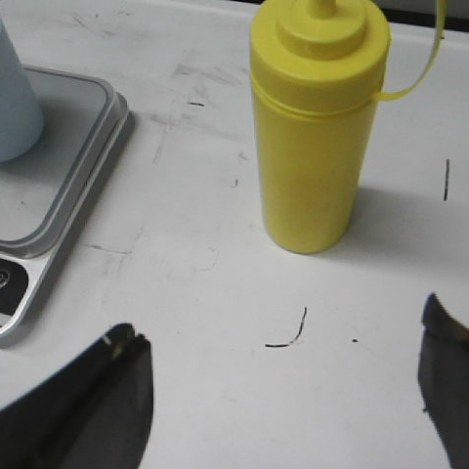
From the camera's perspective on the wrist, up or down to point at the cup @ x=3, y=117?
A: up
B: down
A
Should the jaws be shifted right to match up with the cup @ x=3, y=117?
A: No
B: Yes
A
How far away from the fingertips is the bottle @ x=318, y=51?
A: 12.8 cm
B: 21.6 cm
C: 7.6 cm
A
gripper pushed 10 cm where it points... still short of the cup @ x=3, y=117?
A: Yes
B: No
A
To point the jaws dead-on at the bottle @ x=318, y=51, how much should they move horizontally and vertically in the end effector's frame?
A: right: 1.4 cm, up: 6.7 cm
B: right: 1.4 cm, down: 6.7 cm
A
